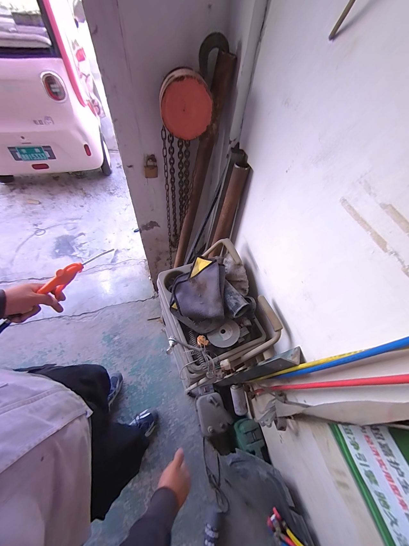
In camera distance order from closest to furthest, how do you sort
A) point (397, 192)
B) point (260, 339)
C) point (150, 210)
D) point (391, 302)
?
point (397, 192)
point (391, 302)
point (260, 339)
point (150, 210)

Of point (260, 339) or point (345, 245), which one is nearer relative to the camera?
point (345, 245)

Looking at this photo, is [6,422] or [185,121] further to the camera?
[185,121]

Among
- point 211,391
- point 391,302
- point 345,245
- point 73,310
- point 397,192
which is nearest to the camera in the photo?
point 397,192

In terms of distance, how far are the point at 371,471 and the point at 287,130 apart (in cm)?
70.9

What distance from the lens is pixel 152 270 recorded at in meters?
1.300

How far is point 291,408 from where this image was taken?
54.4 centimetres

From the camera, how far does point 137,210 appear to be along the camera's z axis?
0.920 m

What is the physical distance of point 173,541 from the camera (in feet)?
2.983

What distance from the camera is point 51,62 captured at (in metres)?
1.584

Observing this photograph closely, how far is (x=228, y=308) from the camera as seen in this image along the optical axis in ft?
2.120

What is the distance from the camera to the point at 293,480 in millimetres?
709

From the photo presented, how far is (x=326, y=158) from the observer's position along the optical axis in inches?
14.69

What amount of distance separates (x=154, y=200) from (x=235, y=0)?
596 millimetres

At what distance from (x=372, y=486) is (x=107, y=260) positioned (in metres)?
1.780

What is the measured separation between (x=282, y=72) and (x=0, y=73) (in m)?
2.211

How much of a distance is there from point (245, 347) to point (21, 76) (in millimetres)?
2324

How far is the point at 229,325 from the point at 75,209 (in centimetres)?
211.6

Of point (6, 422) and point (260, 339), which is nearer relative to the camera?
point (6, 422)

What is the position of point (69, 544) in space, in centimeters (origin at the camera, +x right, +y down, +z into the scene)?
(-18.2, 36.7, 27.7)

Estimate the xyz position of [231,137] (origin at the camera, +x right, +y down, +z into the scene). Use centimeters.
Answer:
(8.4, -42.3, 63.8)

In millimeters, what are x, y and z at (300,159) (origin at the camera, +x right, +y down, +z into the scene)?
(205, -241, 435)

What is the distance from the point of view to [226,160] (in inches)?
26.93
